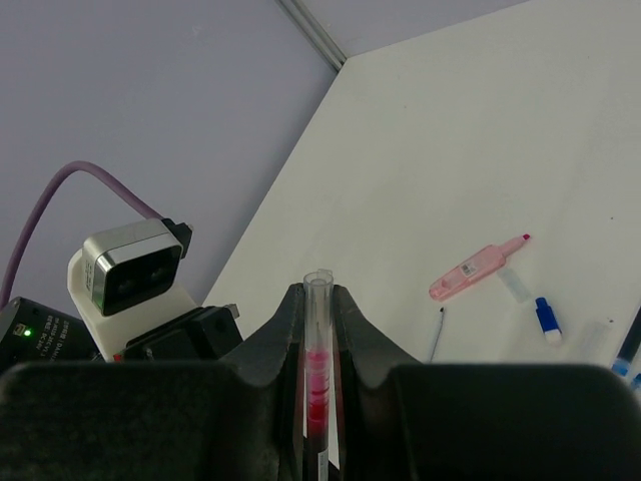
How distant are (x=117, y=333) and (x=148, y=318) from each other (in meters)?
0.018

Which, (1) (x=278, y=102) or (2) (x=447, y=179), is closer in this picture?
(2) (x=447, y=179)

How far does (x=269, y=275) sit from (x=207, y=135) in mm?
303

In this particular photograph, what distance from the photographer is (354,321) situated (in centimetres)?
10.5

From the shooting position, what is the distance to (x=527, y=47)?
1.774 feet

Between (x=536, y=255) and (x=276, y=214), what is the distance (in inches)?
18.68

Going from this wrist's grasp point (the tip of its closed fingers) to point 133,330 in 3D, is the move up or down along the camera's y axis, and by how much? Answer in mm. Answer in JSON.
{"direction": "down", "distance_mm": 27}

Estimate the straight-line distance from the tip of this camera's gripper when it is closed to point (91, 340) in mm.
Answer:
183

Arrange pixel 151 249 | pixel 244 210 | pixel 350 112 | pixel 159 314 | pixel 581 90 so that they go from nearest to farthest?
pixel 151 249
pixel 159 314
pixel 581 90
pixel 350 112
pixel 244 210

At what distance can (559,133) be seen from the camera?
438 mm

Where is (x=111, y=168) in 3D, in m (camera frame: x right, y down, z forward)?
(-0.356, -0.127, 0.651)

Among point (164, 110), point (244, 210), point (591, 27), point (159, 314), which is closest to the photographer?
point (159, 314)

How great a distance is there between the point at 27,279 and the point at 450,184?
64.3 centimetres

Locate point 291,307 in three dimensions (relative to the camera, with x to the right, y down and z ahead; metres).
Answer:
(-0.010, 0.018, 0.117)

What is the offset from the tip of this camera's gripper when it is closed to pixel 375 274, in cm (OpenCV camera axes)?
(6.7, 1.9, 36.0)

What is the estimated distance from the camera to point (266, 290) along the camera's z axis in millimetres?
646

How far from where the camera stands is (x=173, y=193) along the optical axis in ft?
2.371

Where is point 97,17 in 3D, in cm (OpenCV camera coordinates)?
(-35.6, -35.6, 60.7)

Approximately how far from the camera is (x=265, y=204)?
792mm

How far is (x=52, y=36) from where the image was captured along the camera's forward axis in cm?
57.7

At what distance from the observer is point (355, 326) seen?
10.1cm

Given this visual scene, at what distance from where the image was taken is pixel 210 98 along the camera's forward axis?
74.0 cm

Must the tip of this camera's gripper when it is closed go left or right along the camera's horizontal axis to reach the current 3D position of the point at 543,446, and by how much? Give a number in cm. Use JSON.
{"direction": "right", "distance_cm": 1.9}

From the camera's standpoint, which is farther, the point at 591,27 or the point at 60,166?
the point at 60,166

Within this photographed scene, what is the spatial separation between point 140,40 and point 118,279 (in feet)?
2.032

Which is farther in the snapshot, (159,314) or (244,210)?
(244,210)

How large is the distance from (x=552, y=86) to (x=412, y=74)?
26.9 centimetres
